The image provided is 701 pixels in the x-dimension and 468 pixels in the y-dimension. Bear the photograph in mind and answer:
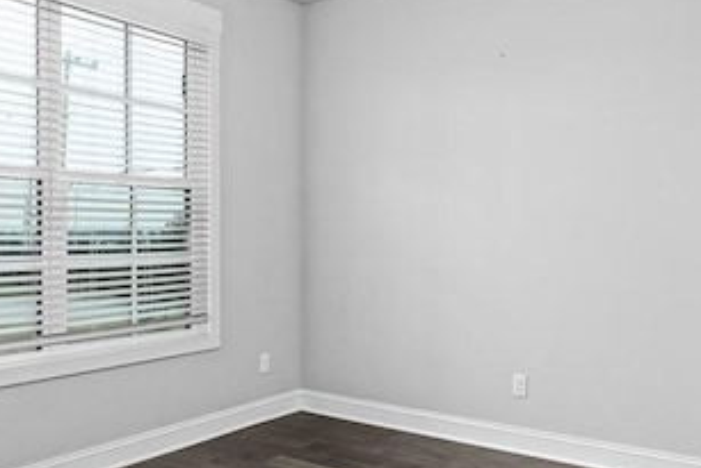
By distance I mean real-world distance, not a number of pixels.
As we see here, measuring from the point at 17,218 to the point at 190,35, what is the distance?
4.73ft

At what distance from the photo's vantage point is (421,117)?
4.24 metres

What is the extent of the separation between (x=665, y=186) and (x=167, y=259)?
103 inches

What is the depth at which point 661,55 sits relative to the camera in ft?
11.1

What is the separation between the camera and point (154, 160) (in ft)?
12.7

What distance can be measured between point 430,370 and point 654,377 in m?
1.29

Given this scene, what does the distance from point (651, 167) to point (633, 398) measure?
114 centimetres

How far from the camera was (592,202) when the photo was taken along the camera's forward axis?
358 cm

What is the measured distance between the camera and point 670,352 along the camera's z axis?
131 inches

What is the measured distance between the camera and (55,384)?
3356 millimetres

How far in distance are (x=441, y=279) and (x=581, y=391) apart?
1009 millimetres

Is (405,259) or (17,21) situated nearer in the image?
(17,21)

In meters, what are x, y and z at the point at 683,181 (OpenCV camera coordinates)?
(1.58, -0.25, 3.31)

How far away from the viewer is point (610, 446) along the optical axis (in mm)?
3491

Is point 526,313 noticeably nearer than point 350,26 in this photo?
Yes

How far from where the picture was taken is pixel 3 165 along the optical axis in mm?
3188

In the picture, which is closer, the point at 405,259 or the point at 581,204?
the point at 581,204

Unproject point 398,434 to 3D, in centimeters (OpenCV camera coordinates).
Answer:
(29, 120, 415)

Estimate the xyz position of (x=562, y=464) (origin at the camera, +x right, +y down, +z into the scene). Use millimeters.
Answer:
(1098, 1192, 3579)

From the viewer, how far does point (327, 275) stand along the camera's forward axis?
4647 mm

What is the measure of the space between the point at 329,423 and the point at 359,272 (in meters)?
0.97
